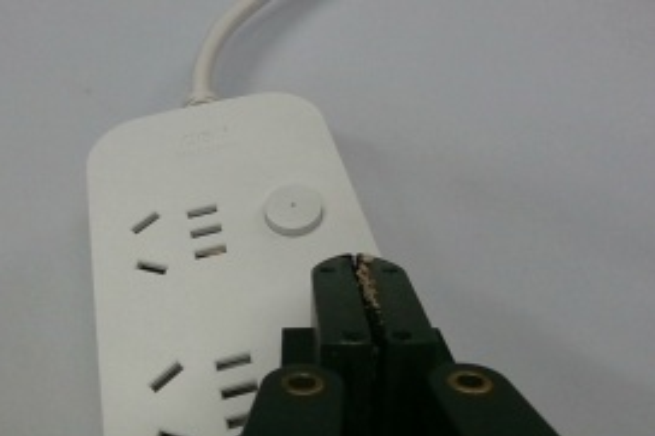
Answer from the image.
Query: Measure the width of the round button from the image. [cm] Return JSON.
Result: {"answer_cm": 1.4}
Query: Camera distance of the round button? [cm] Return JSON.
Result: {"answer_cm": 12.7}
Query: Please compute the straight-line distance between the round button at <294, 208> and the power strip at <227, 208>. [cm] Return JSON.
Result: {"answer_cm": 1.7}
